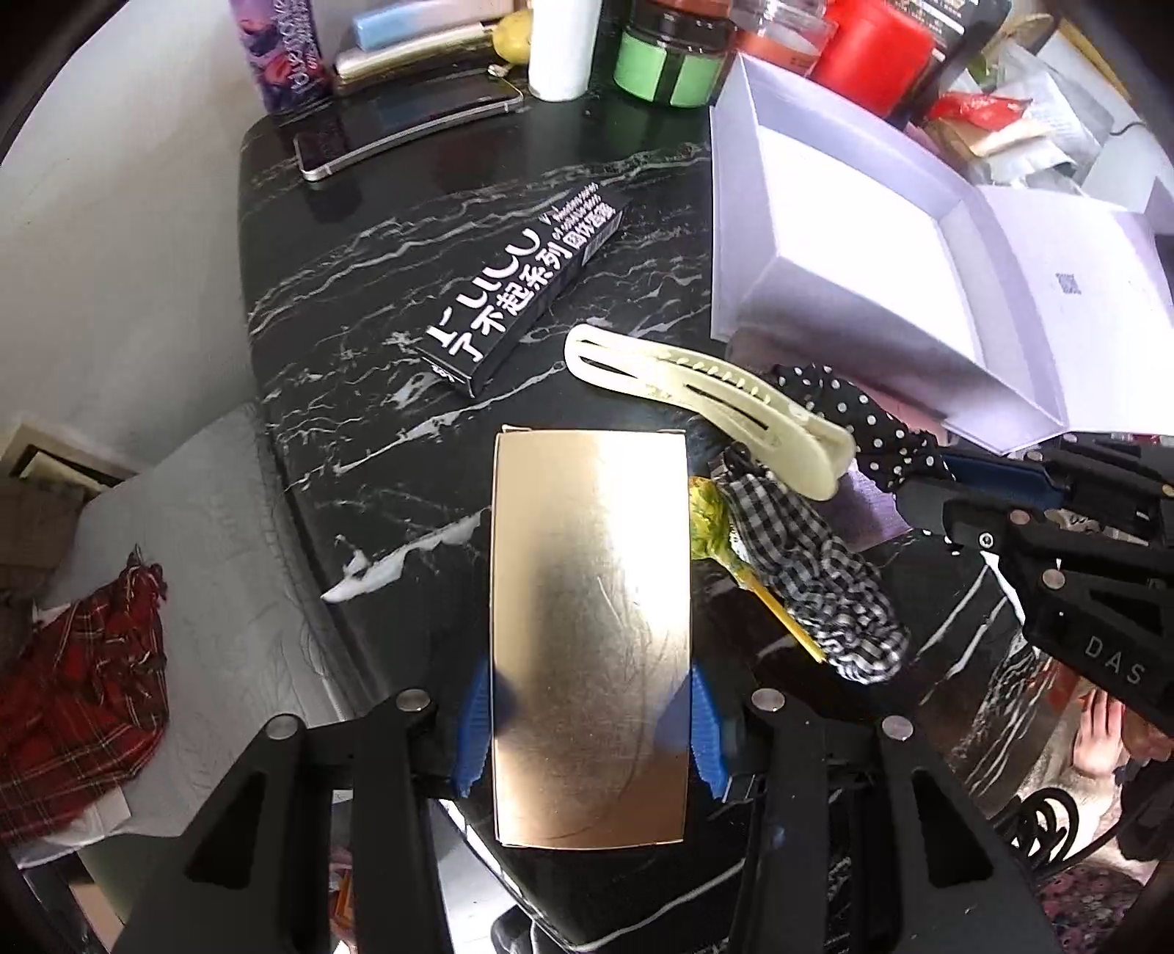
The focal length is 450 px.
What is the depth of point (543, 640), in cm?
9.3
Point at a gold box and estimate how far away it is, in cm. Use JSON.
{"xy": [588, 601], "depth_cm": 9.5}
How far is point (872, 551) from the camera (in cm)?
17.3
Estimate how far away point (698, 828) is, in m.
0.140
